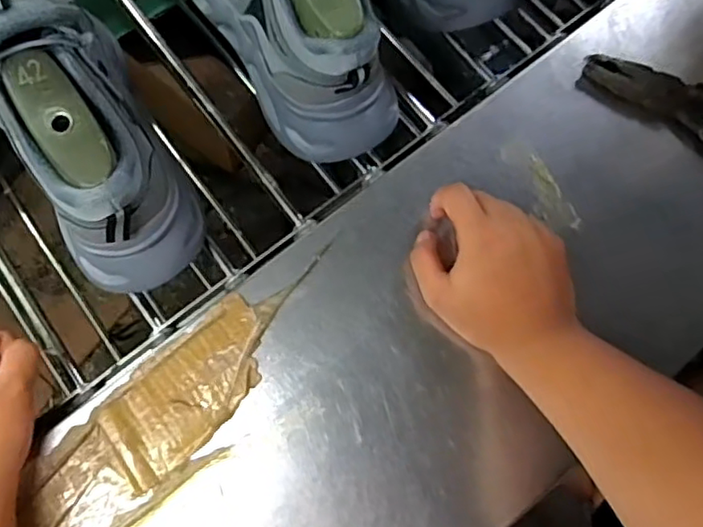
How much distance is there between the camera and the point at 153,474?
1.420ft

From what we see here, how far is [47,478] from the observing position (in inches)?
16.76

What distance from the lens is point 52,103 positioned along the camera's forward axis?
1.225 ft

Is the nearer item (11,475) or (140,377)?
(11,475)

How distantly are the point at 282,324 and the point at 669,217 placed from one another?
0.986 feet

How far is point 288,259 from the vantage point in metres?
0.472

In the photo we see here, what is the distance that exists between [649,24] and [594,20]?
4.4cm

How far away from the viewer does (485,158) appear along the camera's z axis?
19.76 inches

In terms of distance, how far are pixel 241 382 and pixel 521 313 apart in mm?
194

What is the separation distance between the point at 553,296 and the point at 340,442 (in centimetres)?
17.3

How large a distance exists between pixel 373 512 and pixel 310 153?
0.266 meters

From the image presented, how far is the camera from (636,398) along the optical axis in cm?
35.0

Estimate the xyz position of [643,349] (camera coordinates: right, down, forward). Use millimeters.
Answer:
(204, 58, 479)

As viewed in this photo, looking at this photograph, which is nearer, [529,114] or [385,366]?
[385,366]

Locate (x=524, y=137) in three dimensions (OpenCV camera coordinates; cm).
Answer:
(13.3, -10.0, 50.4)

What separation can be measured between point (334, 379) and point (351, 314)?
47 mm

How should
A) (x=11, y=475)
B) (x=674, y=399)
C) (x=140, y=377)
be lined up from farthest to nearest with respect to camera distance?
(x=140, y=377)
(x=11, y=475)
(x=674, y=399)

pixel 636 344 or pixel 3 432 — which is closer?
pixel 3 432

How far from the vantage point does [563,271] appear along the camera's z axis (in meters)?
0.447

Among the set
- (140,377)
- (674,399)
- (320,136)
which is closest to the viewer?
(674,399)

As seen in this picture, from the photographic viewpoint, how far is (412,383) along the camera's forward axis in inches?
18.15

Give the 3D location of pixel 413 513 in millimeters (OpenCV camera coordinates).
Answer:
(38, 163, 443)

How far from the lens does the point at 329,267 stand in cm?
46.9
